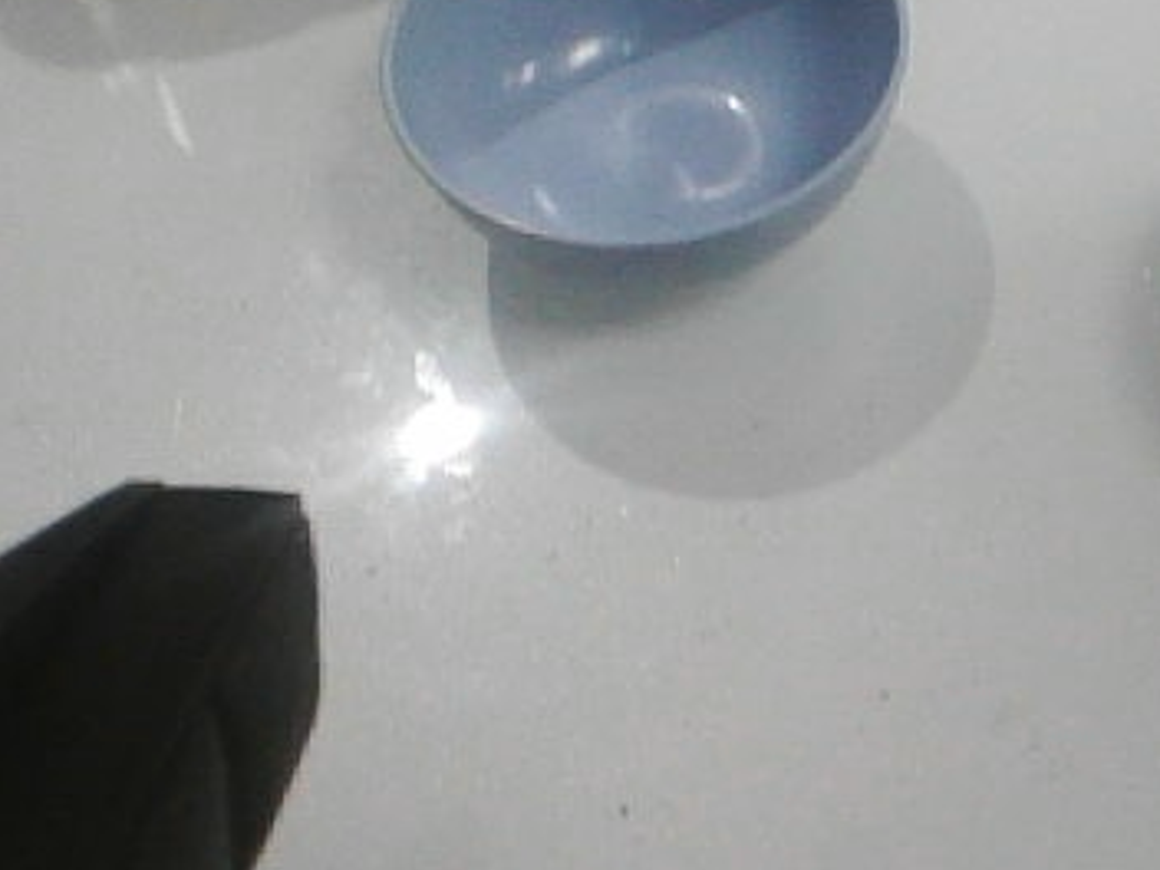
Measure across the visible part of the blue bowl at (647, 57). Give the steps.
True span ≈ 13.1 cm
Edge pixels: (387, 57), (901, 57)
Span in the image = 901 − 387 = 514 px
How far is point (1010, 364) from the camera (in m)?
0.414
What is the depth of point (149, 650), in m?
0.090
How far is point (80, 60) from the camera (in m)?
0.493
